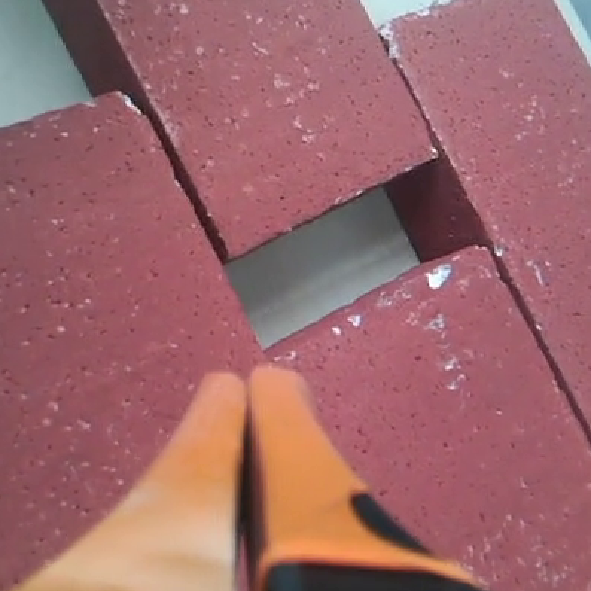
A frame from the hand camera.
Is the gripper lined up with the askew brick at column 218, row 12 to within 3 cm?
No.
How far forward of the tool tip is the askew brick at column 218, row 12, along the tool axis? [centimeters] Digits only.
20.9
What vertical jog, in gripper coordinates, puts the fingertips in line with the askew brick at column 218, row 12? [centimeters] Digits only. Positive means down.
-5.1
